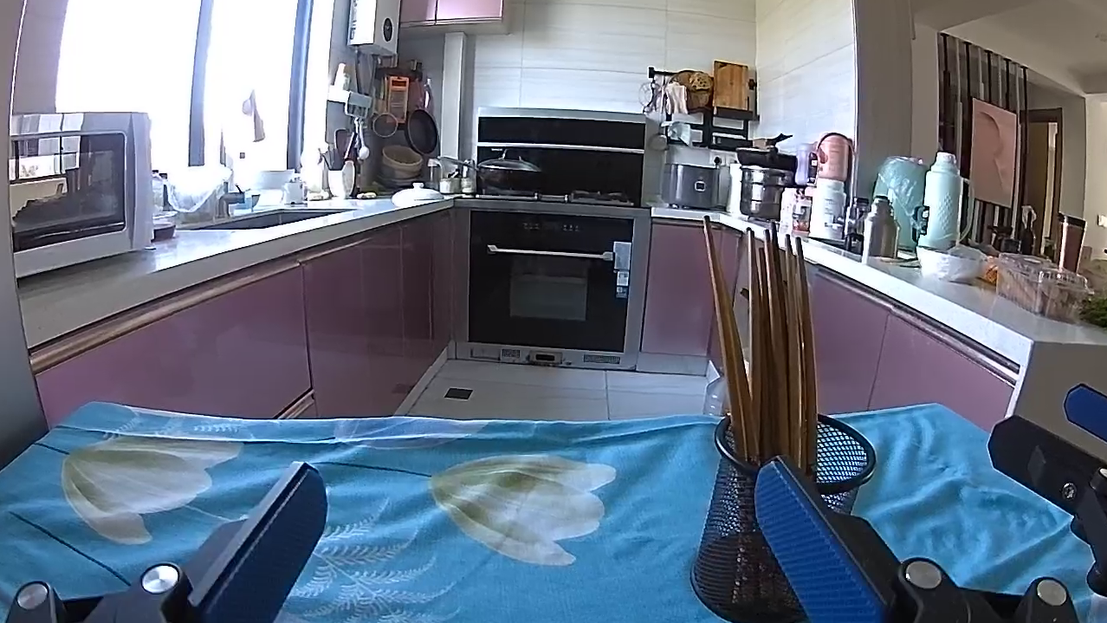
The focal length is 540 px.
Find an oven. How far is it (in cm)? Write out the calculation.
Pixel: (555, 275)
Opposite edges: (457, 279), (645, 288)
Size in pixels = √((645 - 457)² + (288 - 279)²) = 188 px
True size ≈ 88.9 cm
Distance = focal length · true size / size in pixels = 540 · 88.9 / 188 = 255.4 cm
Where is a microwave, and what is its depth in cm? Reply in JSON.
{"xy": [102, 209], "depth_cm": 65.4}
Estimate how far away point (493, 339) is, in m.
2.612
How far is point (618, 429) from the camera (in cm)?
45.3
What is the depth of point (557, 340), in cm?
258.4
